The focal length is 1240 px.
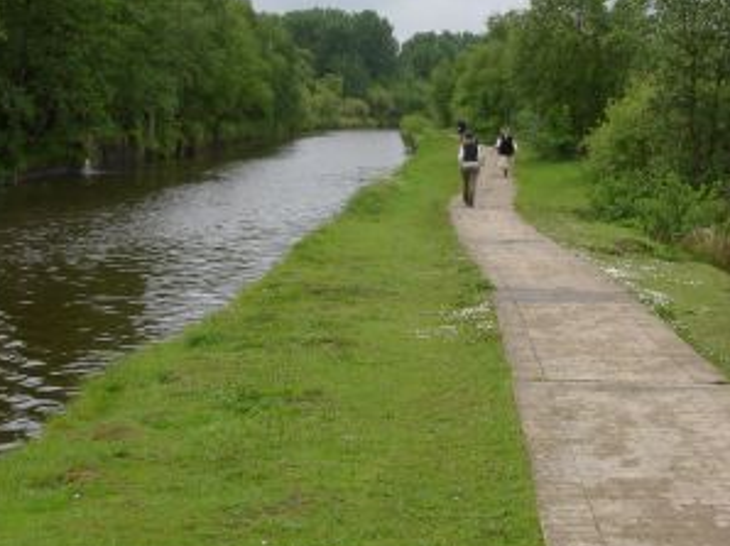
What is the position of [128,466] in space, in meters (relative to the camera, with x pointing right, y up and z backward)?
(-1.87, -1.53, -10.24)

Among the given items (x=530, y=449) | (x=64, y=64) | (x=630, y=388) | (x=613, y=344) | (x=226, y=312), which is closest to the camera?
(x=530, y=449)

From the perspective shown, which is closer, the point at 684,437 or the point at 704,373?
the point at 684,437

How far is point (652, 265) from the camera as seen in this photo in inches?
871

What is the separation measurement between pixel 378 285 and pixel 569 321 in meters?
4.64

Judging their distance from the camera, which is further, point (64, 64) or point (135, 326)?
point (64, 64)

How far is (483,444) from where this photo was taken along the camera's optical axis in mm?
9898

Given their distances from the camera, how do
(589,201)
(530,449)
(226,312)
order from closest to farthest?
1. (530,449)
2. (226,312)
3. (589,201)

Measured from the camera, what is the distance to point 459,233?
2686 cm

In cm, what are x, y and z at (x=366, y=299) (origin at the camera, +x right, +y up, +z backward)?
(3, -38, -1806)

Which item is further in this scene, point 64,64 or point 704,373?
point 64,64

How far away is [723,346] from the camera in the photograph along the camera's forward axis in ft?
46.8

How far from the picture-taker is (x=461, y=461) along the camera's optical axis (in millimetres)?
9483

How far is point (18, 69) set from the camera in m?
53.6

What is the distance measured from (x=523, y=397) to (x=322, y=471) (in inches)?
107

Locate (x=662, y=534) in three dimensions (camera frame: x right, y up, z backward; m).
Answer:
(1.85, -1.63, -7.69)

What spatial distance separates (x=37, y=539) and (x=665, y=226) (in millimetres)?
22465

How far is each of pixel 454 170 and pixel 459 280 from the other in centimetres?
3414

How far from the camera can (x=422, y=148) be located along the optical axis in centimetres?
7624

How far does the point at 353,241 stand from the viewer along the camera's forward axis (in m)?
26.1

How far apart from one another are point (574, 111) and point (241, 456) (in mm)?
48133

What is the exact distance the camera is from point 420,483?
9042 mm

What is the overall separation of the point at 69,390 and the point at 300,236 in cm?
1683
